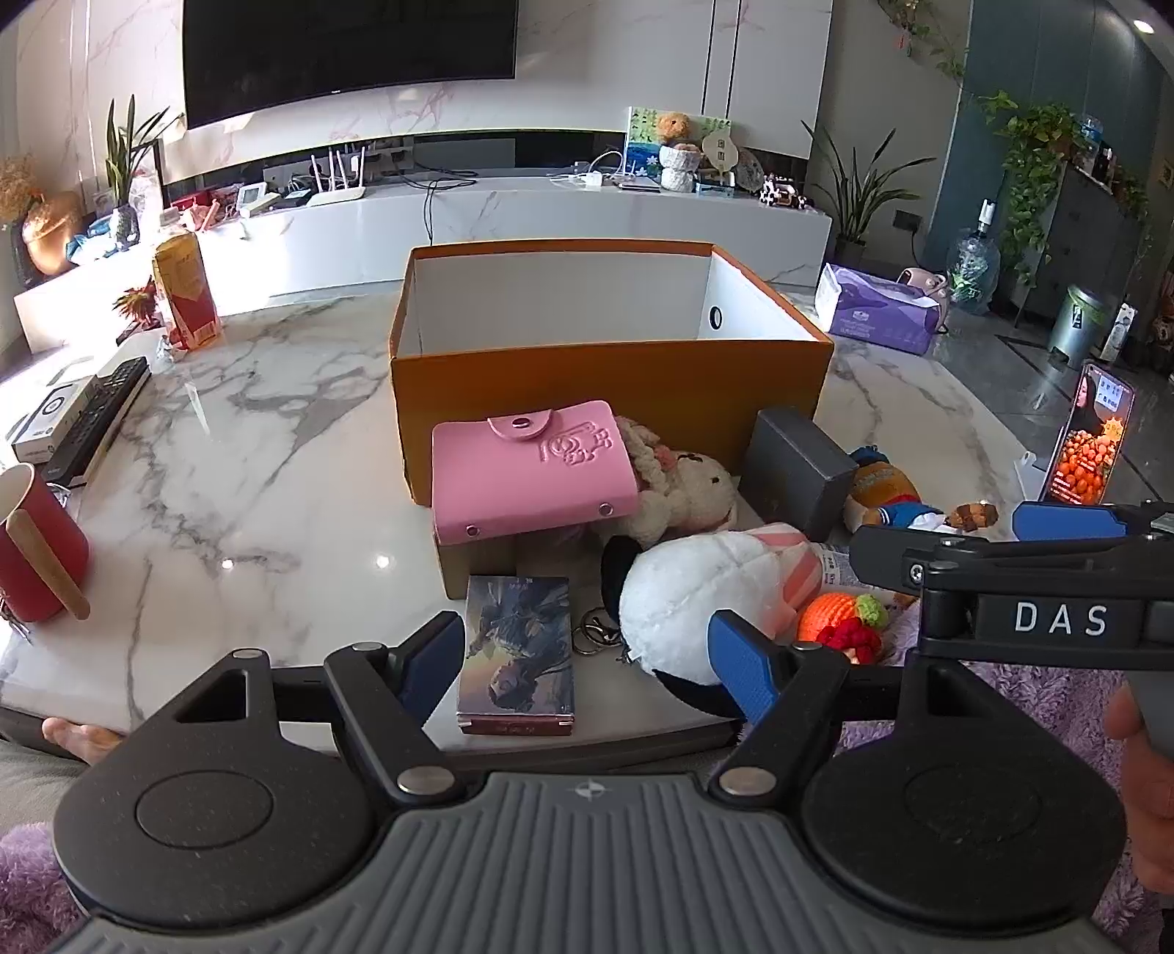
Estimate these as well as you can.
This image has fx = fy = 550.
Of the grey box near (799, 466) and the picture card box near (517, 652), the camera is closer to the picture card box.
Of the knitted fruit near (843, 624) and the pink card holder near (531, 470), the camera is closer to the knitted fruit.
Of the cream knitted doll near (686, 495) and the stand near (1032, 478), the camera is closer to the cream knitted doll.
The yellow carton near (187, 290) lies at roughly 0.49 m from the camera.
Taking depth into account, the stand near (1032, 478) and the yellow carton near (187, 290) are 0.96 m apart.
